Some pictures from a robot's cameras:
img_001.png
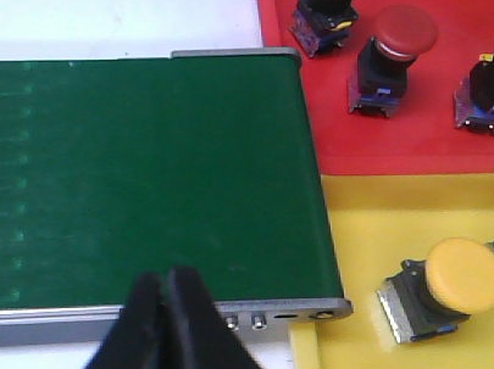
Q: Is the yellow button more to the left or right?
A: right
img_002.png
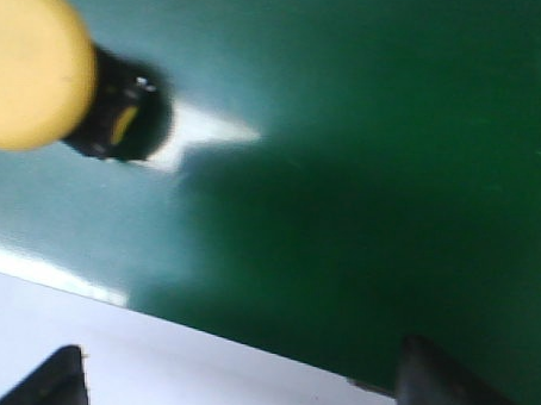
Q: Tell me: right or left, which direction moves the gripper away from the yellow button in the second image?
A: right
